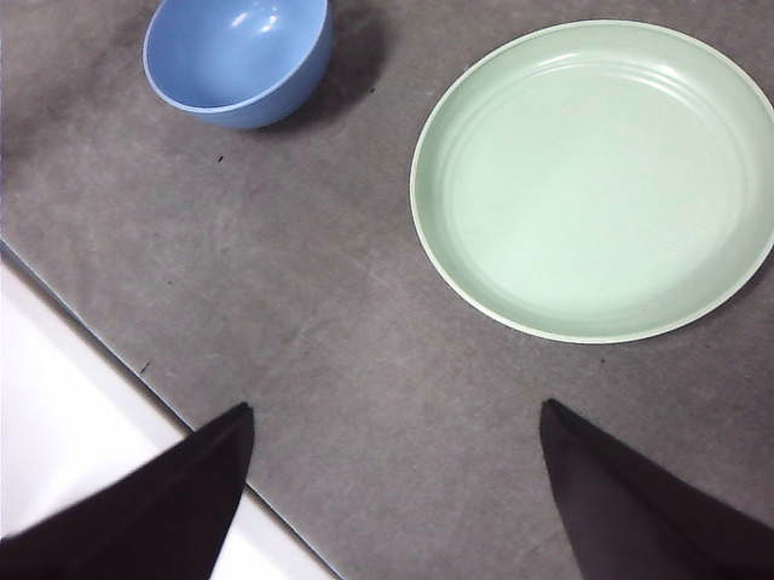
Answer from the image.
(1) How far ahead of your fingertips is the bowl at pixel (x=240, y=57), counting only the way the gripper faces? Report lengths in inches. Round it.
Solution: 14
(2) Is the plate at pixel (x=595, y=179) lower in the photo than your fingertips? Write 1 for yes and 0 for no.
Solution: 0
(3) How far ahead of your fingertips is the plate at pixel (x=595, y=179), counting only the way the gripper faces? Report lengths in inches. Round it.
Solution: 9
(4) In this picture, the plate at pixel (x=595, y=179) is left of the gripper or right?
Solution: right
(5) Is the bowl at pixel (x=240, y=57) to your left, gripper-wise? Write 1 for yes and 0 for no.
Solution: 1
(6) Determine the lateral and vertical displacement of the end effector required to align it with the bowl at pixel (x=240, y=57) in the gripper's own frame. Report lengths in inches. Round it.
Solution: left: 5; up: 3
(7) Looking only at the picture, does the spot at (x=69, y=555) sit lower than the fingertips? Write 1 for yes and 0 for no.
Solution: 1
